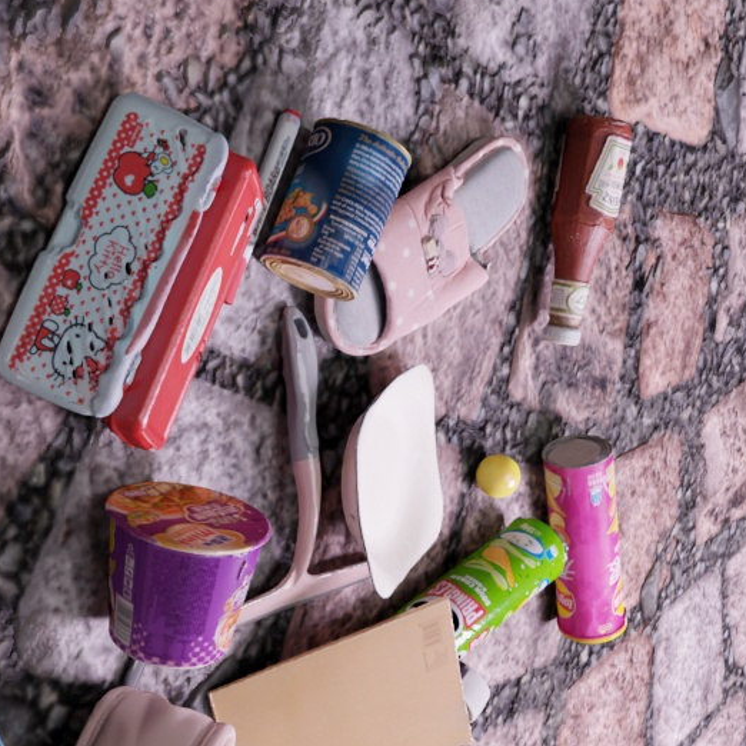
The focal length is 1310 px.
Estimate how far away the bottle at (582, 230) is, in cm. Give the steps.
Edge pixels: (604, 116), (562, 345)
Physical span across the view ≈ 21.3 cm
Span in pixels = √((604 − 562)² + (345 − 116)²) = 233 px
Distance from the camera = focal length × physical span / span in pixels = 1310 × 21.3 / 233 = 119.8 cm
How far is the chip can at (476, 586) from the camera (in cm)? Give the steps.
Edge pixels: (454, 633), (565, 544)
Physical span across the view ≈ 12.9 cm
Span in pixels = √((565 − 454)² + (633 − 544)²) = 142 px
Distance from the camera = focal length × physical span / span in pixels = 1310 × 12.9 / 142 = 119.0 cm
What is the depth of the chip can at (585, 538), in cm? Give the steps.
Edge pixels: (575, 435), (593, 644)
Physical span across the view ≈ 21.1 cm
Span in pixels = √((593 − 575)² + (644 − 435)²) = 210 px
Distance from the camera = focal length × physical span / span in pixels = 1310 × 21.1 / 210 = 131.6 cm
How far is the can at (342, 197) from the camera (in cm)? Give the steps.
Edge pixels: (367, 127), (301, 289)
Physical span across the view ≈ 12.6 cm
Span in pixels = √((367 − 301)² + (289 − 127)²) = 175 px
Distance from the camera = focal length × physical span / span in pixels = 1310 × 12.6 / 175 = 94.3 cm
